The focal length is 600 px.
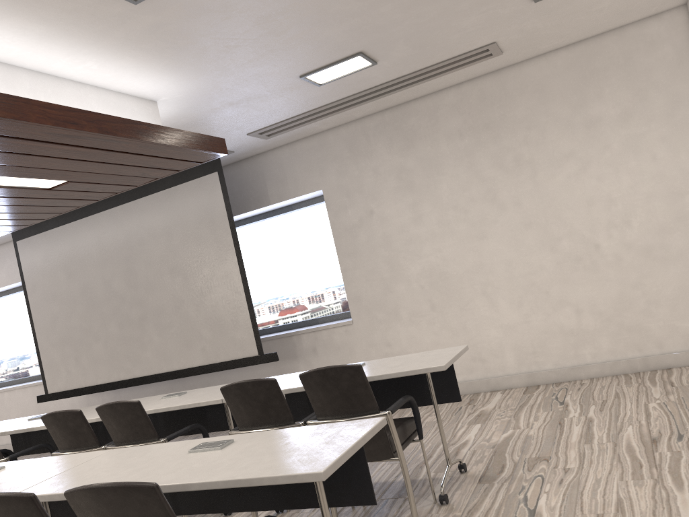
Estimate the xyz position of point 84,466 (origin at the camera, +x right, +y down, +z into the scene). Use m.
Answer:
(-1.20, 0.96, 2.76)

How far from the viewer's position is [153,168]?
4.38 meters

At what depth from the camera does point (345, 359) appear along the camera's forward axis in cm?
636

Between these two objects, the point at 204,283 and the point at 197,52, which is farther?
the point at 204,283

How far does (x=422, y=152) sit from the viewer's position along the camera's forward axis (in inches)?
231

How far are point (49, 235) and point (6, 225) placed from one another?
81.6 inches

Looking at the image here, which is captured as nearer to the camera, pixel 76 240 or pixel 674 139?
pixel 674 139

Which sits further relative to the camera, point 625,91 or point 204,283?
point 204,283

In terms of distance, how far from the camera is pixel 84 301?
6993mm

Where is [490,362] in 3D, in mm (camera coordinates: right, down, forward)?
(1398, 996, 5728)

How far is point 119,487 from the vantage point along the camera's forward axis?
1699mm

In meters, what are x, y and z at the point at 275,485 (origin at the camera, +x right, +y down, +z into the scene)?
(-0.30, 0.99, 2.61)

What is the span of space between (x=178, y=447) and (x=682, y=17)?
504 cm

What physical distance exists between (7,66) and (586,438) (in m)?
4.12

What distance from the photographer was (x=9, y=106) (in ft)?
9.39

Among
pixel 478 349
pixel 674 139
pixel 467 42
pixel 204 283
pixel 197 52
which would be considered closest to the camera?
pixel 197 52

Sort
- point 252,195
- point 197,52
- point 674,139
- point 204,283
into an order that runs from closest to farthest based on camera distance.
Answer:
1. point 197,52
2. point 674,139
3. point 204,283
4. point 252,195

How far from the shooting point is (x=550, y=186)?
5408 millimetres

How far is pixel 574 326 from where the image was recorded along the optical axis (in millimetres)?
5395

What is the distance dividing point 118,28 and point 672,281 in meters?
4.62

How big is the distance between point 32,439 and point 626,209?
18.7ft

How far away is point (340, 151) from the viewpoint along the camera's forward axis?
623cm

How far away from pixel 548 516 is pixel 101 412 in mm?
2695
